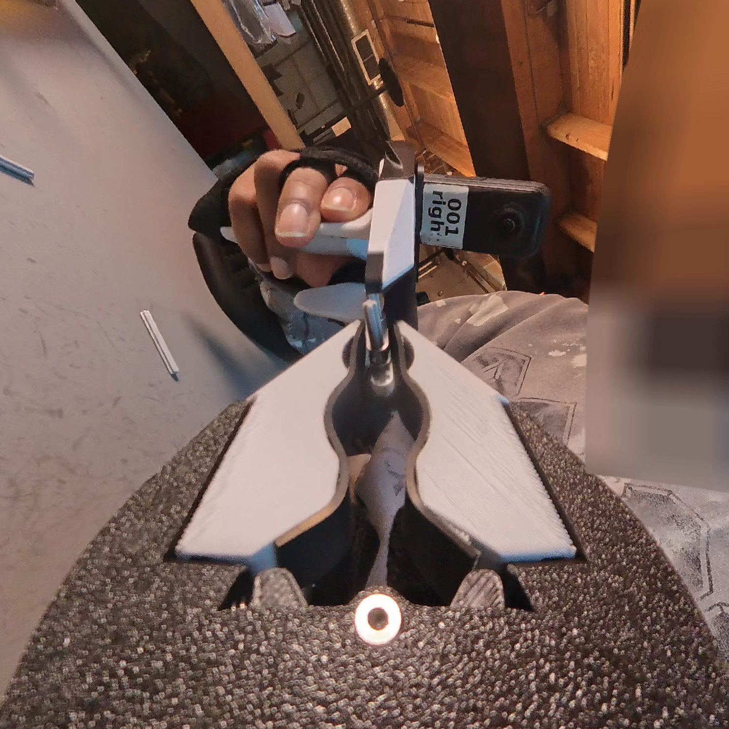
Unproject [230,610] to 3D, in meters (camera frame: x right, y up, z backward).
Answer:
(-0.019, -0.036, -0.058)

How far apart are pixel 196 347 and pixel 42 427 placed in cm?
12.7

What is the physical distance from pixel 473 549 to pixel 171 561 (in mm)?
48

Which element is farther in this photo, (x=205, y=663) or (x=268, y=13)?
(x=268, y=13)

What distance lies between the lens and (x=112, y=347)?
190mm

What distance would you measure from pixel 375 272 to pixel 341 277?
0.097 m

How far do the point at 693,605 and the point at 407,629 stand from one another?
0.042 metres

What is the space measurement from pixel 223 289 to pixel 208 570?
0.298m

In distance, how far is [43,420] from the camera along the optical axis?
0.455ft

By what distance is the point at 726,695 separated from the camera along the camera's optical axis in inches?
1.82

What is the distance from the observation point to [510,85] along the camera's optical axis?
11.945 feet

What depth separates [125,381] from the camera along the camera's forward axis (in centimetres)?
18.5

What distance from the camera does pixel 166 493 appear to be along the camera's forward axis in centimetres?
7.5

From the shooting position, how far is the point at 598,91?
351.3 cm

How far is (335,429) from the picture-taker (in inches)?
3.71

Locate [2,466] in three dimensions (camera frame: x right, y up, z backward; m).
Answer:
(-0.103, -0.029, -0.119)

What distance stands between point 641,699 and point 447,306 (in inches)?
17.24

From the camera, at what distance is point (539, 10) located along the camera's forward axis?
11.132 feet

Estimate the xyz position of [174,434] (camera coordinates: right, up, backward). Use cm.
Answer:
(-9.0, -3.3, -19.4)
